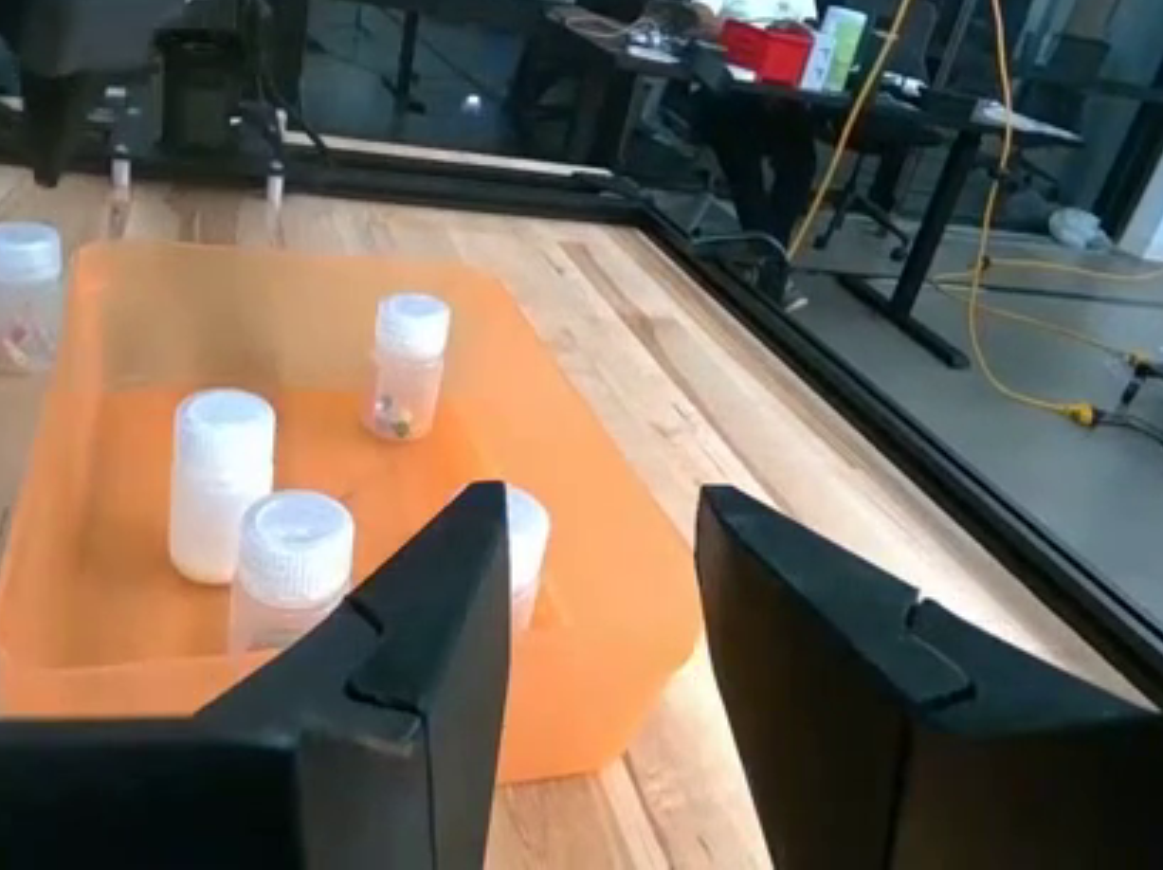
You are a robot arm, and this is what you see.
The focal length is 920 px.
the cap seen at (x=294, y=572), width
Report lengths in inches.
1.2 in
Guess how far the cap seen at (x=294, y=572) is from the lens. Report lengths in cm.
24.9 cm
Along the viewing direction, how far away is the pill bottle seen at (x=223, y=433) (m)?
0.294 m
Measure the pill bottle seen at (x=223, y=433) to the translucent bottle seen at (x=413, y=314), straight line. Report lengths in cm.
12.9 cm
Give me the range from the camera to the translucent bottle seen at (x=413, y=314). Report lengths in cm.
40.6 cm
